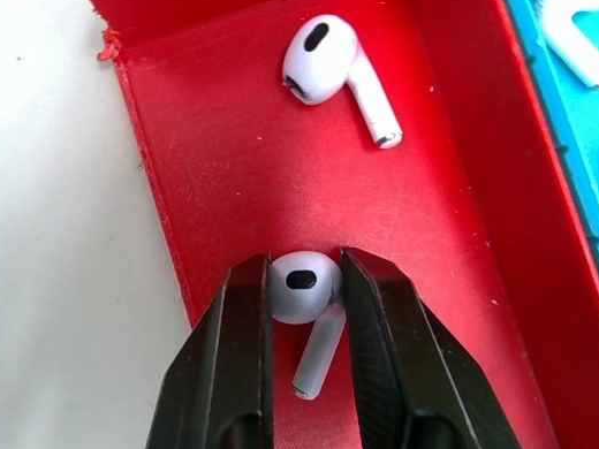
<question>The earbud at column 301, row 288 — depth?</question>
<answer>3.7 inches.</answer>
<question>Measure the straight-line distance from the earbud at column 301, row 288 to the point at column 23, row 266.</question>
<answer>2.7 inches.</answer>
<question>How far is the red tray at column 215, row 172 from me, looking through this camera?</question>
<answer>4.3 inches.</answer>
